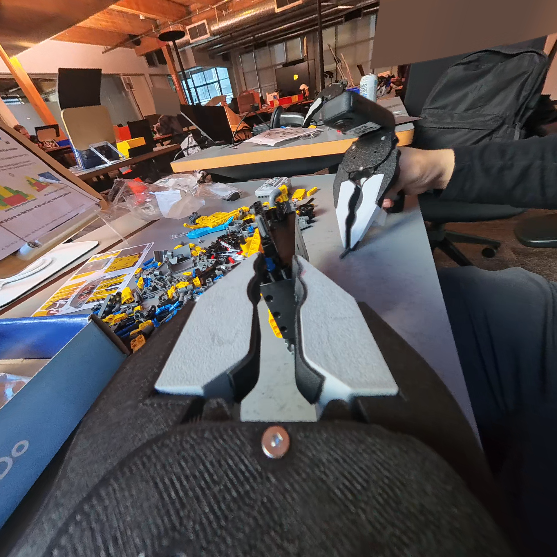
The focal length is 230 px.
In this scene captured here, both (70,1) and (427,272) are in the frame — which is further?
(70,1)

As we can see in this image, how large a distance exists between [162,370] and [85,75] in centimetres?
215.8

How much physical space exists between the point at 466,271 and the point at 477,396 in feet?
0.64

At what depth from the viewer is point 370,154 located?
0.32 m

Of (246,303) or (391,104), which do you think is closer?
(246,303)

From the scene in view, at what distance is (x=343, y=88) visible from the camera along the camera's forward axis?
0.76m

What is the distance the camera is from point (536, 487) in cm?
18.4

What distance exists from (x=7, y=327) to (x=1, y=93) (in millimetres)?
7586

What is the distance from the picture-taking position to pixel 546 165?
0.29 meters

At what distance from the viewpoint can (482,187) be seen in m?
0.33

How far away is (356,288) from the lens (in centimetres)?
26.4

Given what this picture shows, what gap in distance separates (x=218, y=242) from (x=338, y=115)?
25.5cm

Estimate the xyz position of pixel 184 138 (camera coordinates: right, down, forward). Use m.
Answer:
(-1.360, -2.016, 3.366)

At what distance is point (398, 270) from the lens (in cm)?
27.7

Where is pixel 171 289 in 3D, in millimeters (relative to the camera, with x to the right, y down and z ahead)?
(-142, 15, 310)

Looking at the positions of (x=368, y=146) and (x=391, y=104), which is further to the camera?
(x=391, y=104)

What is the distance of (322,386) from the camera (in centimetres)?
6.8
